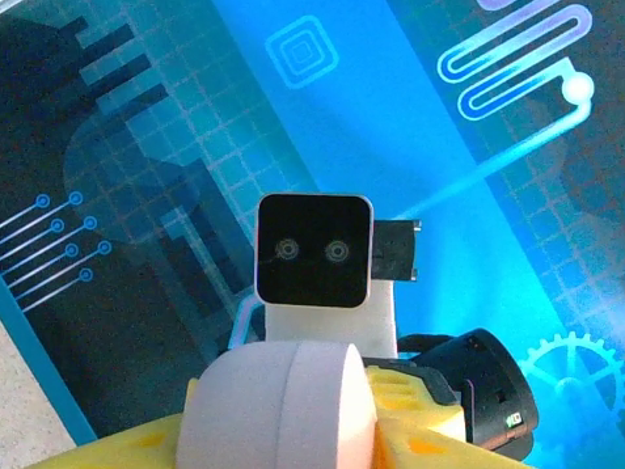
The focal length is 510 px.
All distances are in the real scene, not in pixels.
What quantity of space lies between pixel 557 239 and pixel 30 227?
67.1 centimetres

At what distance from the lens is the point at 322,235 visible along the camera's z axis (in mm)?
183

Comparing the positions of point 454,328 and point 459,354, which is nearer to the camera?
point 459,354

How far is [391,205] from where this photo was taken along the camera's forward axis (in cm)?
65.2

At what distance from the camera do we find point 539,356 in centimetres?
65.9

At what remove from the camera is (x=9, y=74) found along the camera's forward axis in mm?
633

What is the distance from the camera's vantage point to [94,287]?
637 mm

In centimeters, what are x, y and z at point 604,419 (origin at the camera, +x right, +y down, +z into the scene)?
(37.6, 23.9, 66.5)

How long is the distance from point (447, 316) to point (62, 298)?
49.5cm

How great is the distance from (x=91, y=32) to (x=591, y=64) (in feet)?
2.061

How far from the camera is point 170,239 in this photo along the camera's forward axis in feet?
2.110

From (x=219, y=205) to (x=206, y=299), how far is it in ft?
0.400

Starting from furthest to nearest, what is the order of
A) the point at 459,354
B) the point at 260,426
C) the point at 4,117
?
the point at 4,117, the point at 459,354, the point at 260,426

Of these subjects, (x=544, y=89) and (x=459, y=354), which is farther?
(x=544, y=89)

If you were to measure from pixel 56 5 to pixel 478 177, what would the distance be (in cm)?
57.6

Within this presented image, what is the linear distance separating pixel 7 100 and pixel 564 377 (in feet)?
2.614

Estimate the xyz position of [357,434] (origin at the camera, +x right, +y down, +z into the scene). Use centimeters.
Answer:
(0.6, 2.8, 7.1)

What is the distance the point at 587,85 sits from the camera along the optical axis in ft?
2.166

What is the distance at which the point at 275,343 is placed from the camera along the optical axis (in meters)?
0.082

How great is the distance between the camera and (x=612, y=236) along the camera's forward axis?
2.169 feet

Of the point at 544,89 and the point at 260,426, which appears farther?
the point at 544,89

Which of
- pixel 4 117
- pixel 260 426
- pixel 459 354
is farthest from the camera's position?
pixel 4 117

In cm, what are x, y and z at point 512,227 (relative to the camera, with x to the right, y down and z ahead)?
(25.2, -0.8, 65.9)
